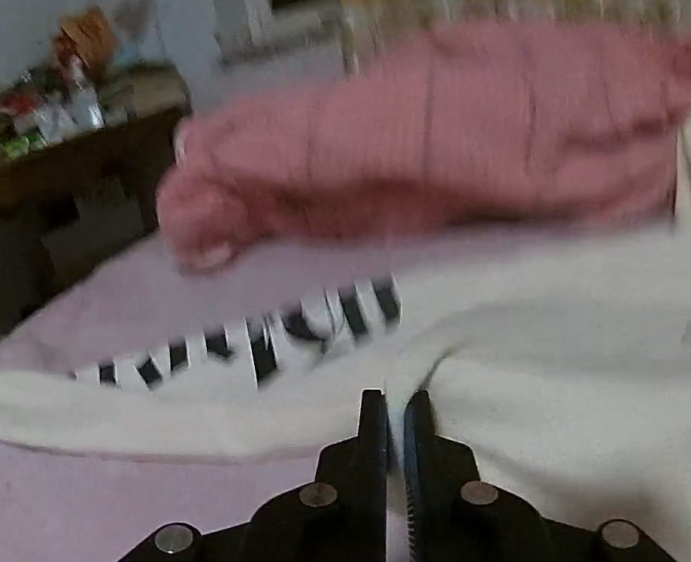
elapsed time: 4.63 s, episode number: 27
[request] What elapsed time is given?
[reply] 4.63 s
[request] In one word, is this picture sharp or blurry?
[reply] Blurry
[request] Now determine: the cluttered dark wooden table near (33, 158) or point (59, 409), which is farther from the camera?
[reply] cluttered dark wooden table near (33, 158)
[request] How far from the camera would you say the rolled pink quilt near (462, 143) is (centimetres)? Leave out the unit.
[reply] 42.4
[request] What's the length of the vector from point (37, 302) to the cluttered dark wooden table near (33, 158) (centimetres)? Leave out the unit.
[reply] 53.0
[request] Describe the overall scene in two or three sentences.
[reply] A black two-jawed gripper is pinching a white garment or cloth with a black pattern, which lies on a pale pinkish-purple surface. Behind it is a bundled pink fabric with dark stripes. A dark table covered with assorted items stands in the background at the left.
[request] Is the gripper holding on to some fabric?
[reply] Yes, white fabric.
